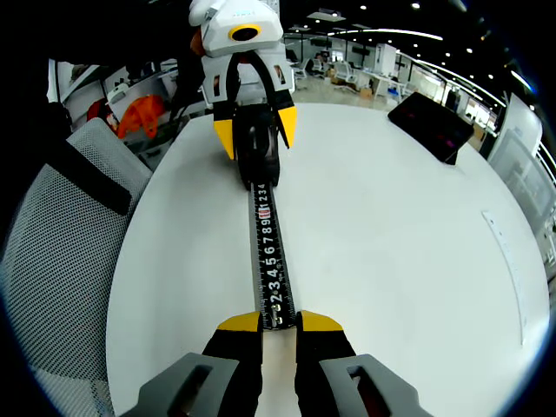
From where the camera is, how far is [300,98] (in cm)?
240.1

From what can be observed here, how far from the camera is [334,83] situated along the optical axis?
3116mm

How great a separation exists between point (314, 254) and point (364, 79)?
421.9 centimetres

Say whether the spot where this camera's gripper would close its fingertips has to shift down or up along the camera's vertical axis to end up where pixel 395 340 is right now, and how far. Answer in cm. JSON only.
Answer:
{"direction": "down", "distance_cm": 3.0}

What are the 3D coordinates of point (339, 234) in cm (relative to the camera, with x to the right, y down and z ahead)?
(5.4, 1.1, 16.4)

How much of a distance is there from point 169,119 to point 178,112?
67mm

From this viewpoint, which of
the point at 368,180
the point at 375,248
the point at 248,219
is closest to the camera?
the point at 375,248

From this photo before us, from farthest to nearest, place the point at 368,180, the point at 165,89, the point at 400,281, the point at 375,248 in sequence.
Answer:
the point at 165,89, the point at 368,180, the point at 375,248, the point at 400,281

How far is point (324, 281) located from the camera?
138 millimetres

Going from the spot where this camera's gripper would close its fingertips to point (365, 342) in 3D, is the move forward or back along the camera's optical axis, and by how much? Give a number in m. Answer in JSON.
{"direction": "back", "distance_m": 0.021}

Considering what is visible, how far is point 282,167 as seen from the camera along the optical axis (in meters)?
0.23

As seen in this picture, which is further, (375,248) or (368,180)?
(368,180)

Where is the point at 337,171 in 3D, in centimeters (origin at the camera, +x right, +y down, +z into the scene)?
(7.2, -6.4, 21.8)

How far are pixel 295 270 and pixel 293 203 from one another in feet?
0.24

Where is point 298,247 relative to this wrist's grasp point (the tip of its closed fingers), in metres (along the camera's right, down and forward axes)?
(0.012, -0.040, 0.032)

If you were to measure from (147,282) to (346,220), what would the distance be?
0.668ft

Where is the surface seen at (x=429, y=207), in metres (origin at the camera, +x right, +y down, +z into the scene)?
(0.192, -0.020, 0.180)

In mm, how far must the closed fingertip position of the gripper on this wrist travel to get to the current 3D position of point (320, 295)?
28

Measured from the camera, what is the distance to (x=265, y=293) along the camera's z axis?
0.409 feet

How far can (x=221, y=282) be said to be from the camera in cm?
13.9

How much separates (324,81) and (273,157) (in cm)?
464.2

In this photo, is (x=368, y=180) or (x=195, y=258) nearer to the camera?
(x=195, y=258)

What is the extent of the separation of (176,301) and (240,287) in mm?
58

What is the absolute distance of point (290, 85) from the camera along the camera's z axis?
159mm

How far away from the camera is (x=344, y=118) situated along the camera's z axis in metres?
0.34

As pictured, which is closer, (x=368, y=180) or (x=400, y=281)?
(x=400, y=281)

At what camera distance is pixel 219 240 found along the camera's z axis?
0.540 feet
